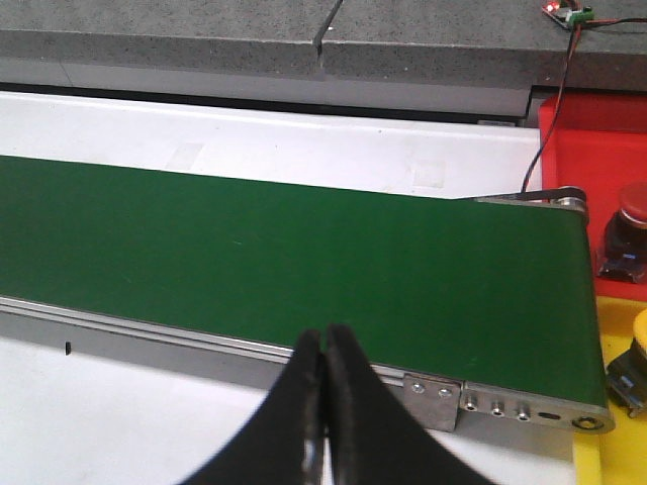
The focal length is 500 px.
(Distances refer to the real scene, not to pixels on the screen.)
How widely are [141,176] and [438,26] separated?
333 mm

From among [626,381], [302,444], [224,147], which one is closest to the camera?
[302,444]

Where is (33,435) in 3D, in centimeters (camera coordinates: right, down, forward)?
(-21.0, 15.0, 36.8)

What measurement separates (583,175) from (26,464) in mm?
525

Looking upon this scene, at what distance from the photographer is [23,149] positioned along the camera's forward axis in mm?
619

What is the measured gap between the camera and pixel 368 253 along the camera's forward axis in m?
0.36

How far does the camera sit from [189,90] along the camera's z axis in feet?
2.08

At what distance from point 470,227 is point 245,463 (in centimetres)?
32.4

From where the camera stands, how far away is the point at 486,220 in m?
0.37

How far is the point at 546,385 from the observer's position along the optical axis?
0.921 ft

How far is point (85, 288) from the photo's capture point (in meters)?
0.37

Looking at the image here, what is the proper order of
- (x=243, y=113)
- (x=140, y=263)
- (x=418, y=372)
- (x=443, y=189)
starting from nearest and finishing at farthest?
(x=418, y=372)
(x=140, y=263)
(x=443, y=189)
(x=243, y=113)

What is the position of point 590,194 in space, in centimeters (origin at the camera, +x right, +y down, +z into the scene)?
(25.0, -3.4, 46.5)

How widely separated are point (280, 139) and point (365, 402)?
0.52 metres

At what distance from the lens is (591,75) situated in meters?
0.47

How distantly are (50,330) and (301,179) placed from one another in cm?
27.3

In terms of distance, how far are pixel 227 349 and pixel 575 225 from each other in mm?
256

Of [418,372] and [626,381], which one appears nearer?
[418,372]

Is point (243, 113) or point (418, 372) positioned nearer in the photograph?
point (418, 372)

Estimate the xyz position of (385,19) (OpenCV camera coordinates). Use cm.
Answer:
(7.0, -22.7, 53.9)

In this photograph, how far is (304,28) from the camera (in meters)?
0.55

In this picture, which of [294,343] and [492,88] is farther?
[492,88]

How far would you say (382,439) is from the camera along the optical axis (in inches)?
2.74
